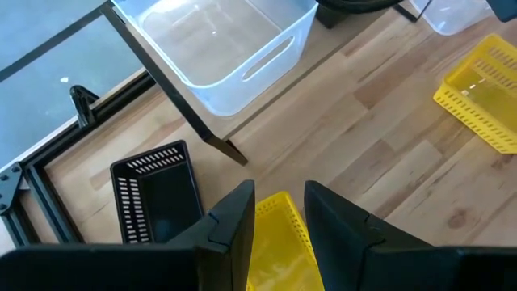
**What distance separates the black basket at (155,186) from the camera, in cm?**
41

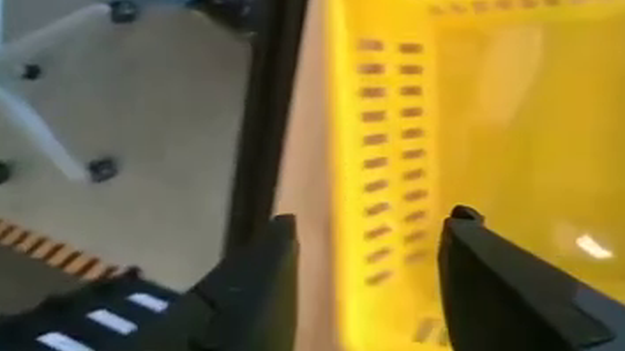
**What distance separates the yellow basket at (602,76) from the camera, in cm?**
18

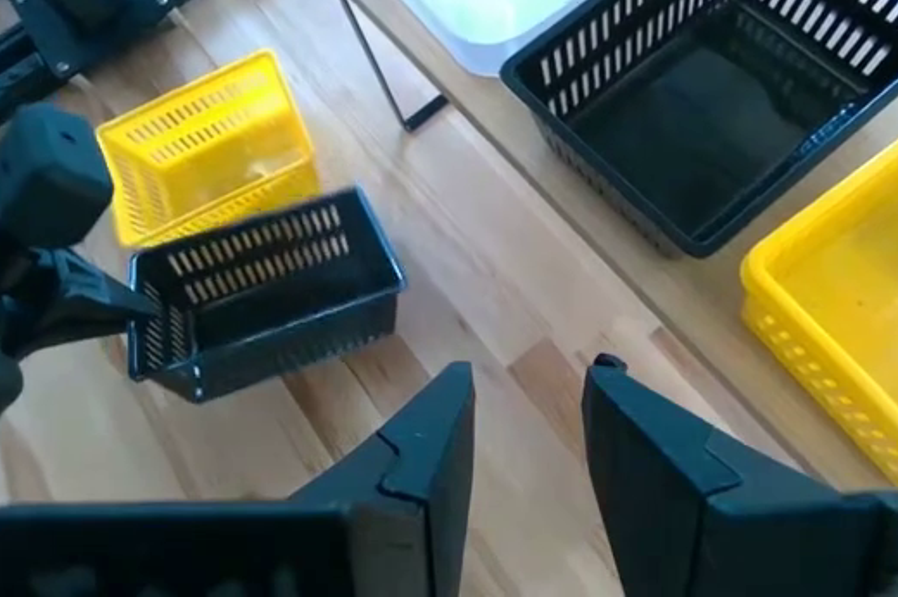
**What distance separates the black basket at (273,289) from the camera, in cm?**
39

